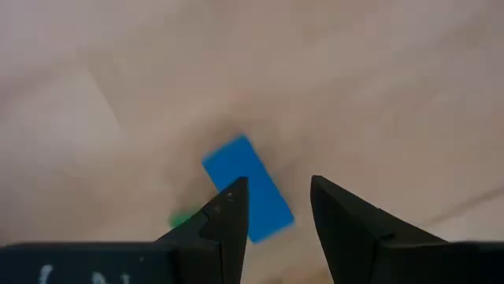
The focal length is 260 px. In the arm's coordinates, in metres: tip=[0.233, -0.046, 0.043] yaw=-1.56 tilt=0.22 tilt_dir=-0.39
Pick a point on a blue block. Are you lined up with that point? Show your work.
Blue block: at (233, 162)
Where the gripper would land: (266, 169)
Gap right in the image ~ -0.019 m
Gap up in the image ~ 0.004 m
Image right, in the arm's axes = (cos(yaw), sin(yaw)) = (cos(-1.56), sin(-1.56)) = (0.011, -1.000)
Image up, in the arm's axes = (-sin(yaw), cos(yaw)) = (1.000, 0.011)
Move = gap right * image right + gap up * image up = -0.019 * (0.011, -1.000) + 0.004 * (1.000, 0.011) = (0.004, 0.019) m
New position = tip + move = (0.233, -0.046) + (0.004, 0.019) = (0.237, -0.027) m
Length of the move = sqrt(0.004**2 + 0.019**2) = 0.019 m
Lined up (within 0.02 m)? 0.019 < 0.02, so yes
